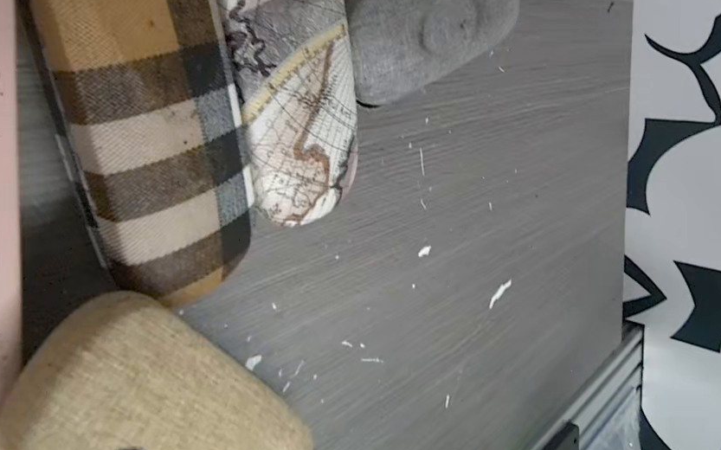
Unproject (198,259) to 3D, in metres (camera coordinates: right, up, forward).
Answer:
(-0.059, -0.011, 0.230)

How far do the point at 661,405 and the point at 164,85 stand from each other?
795 mm

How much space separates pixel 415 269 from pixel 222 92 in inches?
8.07

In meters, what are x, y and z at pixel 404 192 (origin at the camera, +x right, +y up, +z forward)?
(0.030, 0.021, 0.368)

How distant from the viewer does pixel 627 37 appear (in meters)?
0.610

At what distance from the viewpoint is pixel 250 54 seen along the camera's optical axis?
0.224 metres

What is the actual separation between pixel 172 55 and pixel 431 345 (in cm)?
27.7

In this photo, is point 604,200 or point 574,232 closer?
point 574,232

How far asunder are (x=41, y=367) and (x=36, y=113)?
0.082 m

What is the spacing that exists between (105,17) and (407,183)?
0.219 metres

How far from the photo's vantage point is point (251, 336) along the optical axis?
29.8 centimetres

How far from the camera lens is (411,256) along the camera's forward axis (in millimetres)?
382

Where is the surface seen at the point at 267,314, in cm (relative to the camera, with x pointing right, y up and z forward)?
(-4.4, -4.0, 30.4)

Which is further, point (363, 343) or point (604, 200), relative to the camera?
point (604, 200)

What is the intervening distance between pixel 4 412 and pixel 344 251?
0.181 metres

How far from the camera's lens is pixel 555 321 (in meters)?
0.561

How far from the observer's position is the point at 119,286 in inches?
8.74

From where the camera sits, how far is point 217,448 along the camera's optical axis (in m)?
0.232

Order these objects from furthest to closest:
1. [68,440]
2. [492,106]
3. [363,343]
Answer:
[492,106]
[363,343]
[68,440]

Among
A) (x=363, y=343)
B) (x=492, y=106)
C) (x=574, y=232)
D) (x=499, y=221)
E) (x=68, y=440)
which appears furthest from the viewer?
(x=574, y=232)

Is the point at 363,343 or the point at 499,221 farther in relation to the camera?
the point at 499,221

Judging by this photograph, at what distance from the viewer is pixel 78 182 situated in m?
0.210

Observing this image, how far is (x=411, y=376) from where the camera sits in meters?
0.402
